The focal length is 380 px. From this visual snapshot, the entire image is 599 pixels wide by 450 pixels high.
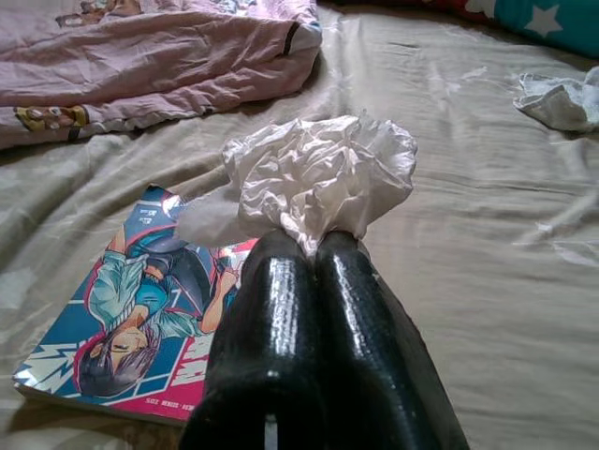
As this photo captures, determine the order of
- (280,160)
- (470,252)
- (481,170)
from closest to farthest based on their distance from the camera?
(280,160), (470,252), (481,170)

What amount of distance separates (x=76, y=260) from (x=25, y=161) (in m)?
0.188

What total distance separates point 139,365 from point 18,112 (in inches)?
14.39

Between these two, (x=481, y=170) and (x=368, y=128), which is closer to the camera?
(x=368, y=128)

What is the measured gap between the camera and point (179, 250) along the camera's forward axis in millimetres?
327

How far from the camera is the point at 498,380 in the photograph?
10.45 inches

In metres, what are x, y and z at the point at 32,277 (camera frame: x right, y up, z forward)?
(-0.227, -0.047, 0.315)

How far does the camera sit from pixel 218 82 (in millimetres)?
538

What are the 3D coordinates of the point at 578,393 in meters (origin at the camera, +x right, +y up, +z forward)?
(0.195, -0.119, 0.260)

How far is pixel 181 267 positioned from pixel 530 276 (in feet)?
1.014

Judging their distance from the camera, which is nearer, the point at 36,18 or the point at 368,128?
the point at 368,128

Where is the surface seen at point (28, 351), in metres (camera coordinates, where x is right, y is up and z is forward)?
(-0.194, -0.092, 0.266)

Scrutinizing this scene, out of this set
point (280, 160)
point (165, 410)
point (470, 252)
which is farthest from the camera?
point (470, 252)

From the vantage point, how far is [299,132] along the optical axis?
0.393 feet

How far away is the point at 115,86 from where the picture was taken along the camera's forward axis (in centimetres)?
49.4

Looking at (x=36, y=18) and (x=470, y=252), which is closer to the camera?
(x=470, y=252)

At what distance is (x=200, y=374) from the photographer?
9.82 inches

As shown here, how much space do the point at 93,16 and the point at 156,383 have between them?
0.789 m

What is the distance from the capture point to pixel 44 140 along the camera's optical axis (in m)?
0.445

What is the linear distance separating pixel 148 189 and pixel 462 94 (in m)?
0.500

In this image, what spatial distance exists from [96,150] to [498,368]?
46.8 cm

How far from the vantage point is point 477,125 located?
0.533 m

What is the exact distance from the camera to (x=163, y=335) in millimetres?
268
